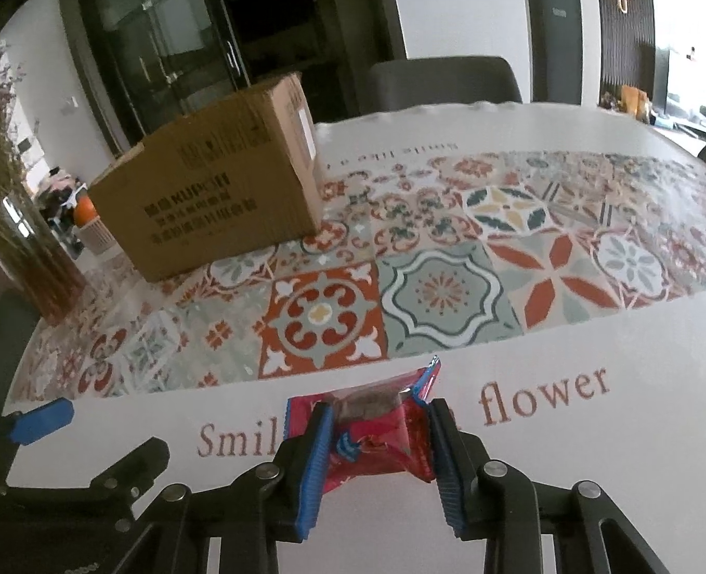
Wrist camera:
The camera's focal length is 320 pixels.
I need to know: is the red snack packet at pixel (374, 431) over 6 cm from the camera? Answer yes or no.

Yes

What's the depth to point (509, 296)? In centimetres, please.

21.2

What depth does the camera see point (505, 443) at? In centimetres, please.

14.4

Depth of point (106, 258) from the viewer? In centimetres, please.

48.2

